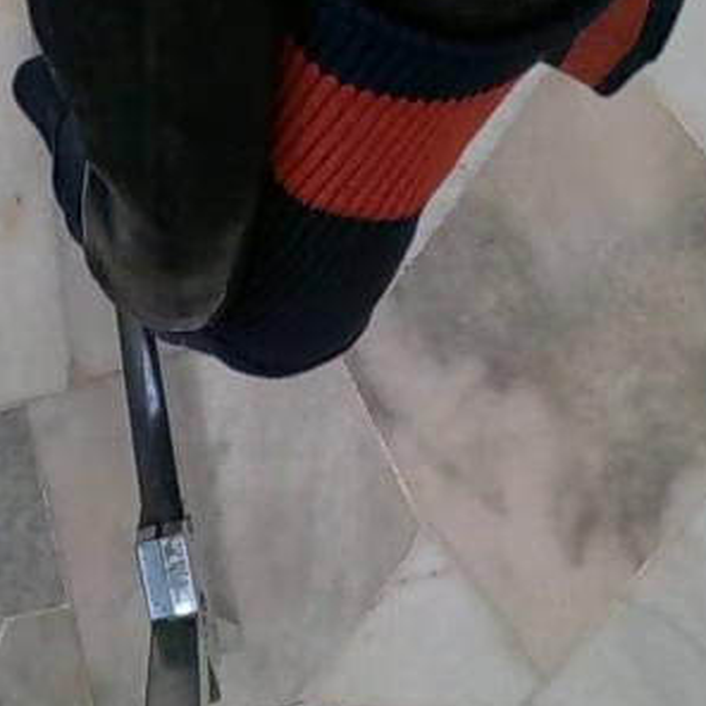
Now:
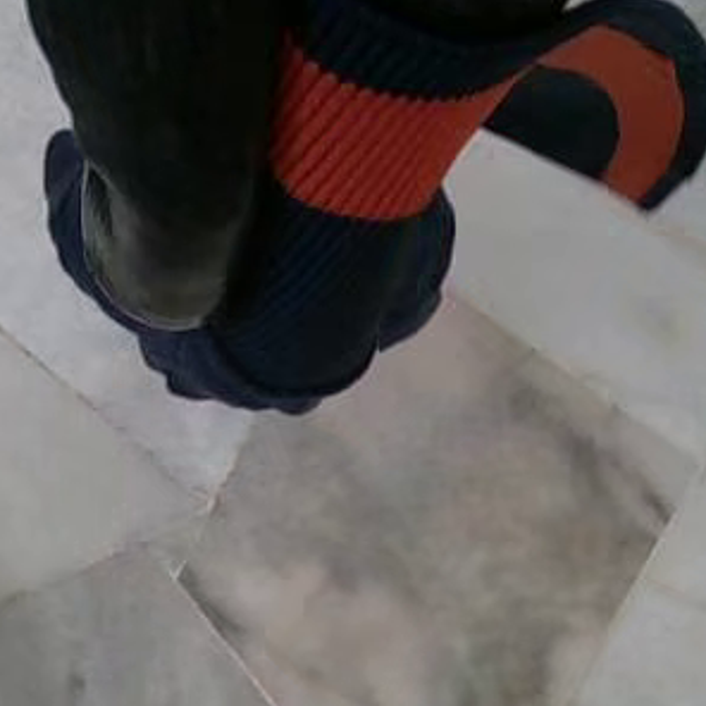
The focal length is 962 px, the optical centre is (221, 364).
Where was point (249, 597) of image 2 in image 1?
[407, 385]
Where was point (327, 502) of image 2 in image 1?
[501, 301]
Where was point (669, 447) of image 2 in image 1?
out of view
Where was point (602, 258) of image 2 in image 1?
out of view
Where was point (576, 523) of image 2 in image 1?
out of view
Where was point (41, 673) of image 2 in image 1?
[192, 433]
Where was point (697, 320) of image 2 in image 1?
out of view
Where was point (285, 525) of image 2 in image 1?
[456, 319]
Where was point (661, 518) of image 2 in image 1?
out of view
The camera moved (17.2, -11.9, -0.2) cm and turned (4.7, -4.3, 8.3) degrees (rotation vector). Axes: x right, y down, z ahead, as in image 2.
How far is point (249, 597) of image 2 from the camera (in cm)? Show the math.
Same point in image 1: (407, 385)
Lens distortion: small
With the camera's turn undone = (407, 385) rotated by (-4.7, 4.3, -8.3) degrees = (491, 432)
Parallax in x = 491 - 249 = 242 px
Pixels from centre = 491 - 221 = 270 px
Depth = (focal length * move right - pixels from centre * move ahead) / parallax = (962 * 17.2 - 270 * (-0.2)) / 242 = (16546.4 - (-54)) / 242 = 16600.4 / 242 = 68.6 cm
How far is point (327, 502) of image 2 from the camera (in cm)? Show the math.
Same point in image 1: (501, 301)
Lens distortion: small
With the camera's turn undone = (501, 301) rotated by (-4.7, 4.3, -8.3) degrees = (573, 333)
Parallax in x = 573 - 327 = 246 px
Pixels from centre = 573 - 221 = 352 px
Depth = (focal length * move right - pixels from centre * move ahead) / parallax = (962 * 17.2 - 352 * (-0.2)) / 246 = (16546.4 - (-70.4)) / 246 = 16616.8 / 246 = 67.5 cm
